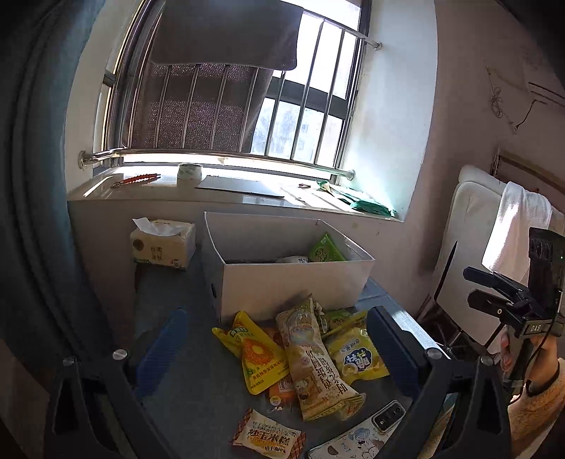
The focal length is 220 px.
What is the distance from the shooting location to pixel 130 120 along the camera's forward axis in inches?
25.98

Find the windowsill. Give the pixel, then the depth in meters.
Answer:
(235,201), 0.561 meters

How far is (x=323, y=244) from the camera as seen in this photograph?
1.720ft

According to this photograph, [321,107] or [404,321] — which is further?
[321,107]

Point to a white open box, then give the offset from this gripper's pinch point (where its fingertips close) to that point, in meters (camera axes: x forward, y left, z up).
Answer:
(293, 279), offset (0.208, -0.024, -0.019)

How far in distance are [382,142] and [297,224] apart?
2.352 ft

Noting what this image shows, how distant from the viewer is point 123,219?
1.488ft

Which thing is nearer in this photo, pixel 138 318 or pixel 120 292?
pixel 138 318

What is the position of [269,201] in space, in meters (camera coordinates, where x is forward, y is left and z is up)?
(0.615, 0.026, 0.125)

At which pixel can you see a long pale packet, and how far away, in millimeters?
(314,360), 239 millimeters

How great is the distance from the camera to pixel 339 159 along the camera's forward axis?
44.55 inches

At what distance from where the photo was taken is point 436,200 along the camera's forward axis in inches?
31.41

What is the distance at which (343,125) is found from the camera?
3.367 feet

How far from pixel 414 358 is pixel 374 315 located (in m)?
0.035

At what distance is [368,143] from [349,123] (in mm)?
195

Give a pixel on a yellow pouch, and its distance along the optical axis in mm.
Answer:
(256,353), 262 mm

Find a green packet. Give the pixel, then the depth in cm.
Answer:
[325, 249], 51.5 cm

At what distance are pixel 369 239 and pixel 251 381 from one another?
0.671 metres

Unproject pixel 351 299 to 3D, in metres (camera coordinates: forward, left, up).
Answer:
(0.425, -0.152, -0.114)

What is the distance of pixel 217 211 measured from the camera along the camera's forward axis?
1.754 ft

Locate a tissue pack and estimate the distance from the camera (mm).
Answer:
[162,244], 401 mm

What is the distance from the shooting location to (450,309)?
0.725 metres
